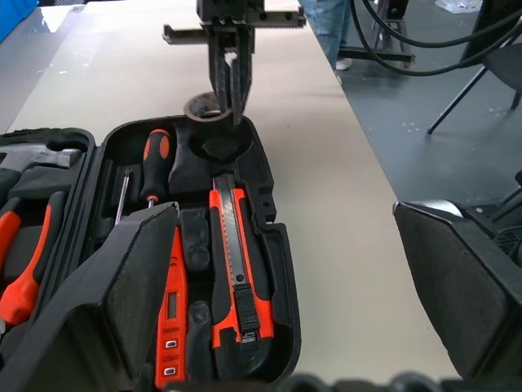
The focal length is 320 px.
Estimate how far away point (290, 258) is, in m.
0.213
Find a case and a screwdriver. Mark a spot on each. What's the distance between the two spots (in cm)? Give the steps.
Case: pixel (87, 336), depth ~ 5.9 cm
Screwdriver: pixel (158, 157), depth ~ 27.9 cm
Difference in the image plane ~ 8.3 cm
Depth difference = 27.9 - 5.9 = 22.0 cm
Total distance = sqrt(difference in the image plane**2 + depth difference**2) = sqrt(8.3**2 + 22.0**2) = 23.5 cm
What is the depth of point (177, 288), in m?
0.204
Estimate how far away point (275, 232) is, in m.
0.227
